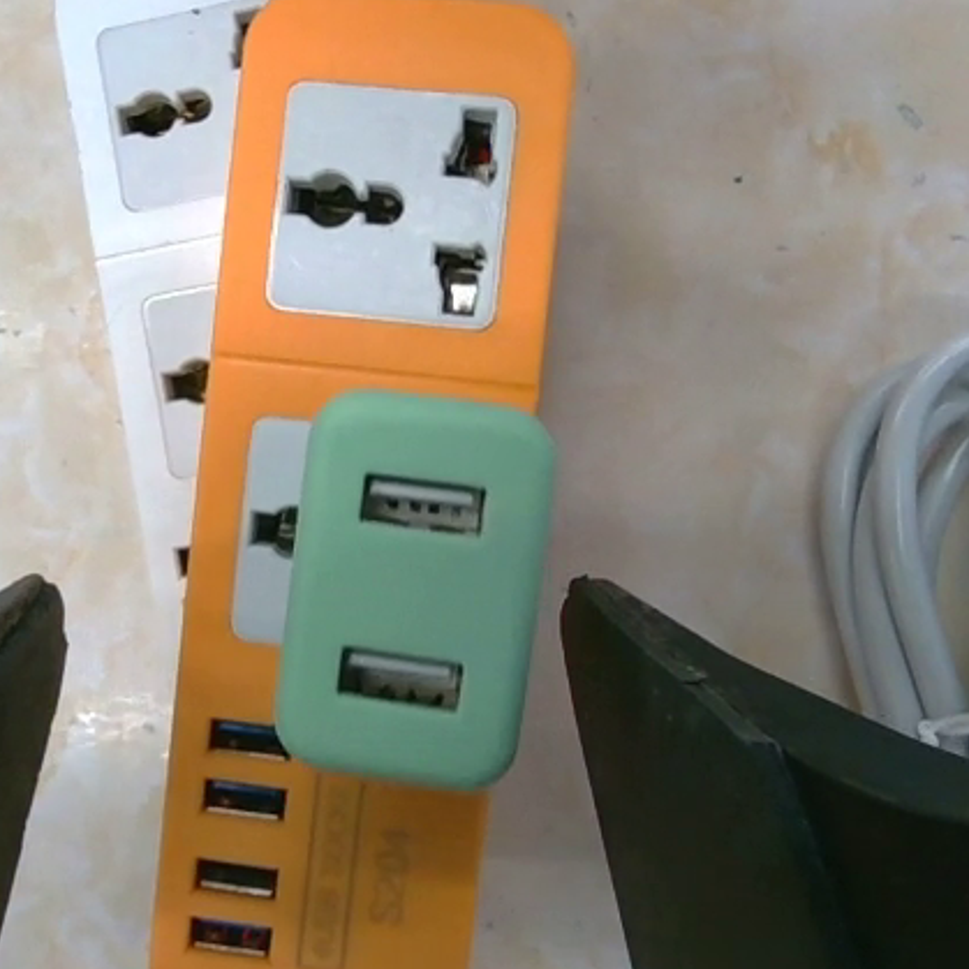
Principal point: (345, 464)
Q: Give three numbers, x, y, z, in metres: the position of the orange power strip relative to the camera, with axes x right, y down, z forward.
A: (0.005, -0.031, 0.145)
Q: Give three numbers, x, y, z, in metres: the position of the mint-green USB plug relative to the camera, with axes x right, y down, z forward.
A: (0.007, 0.012, 0.101)
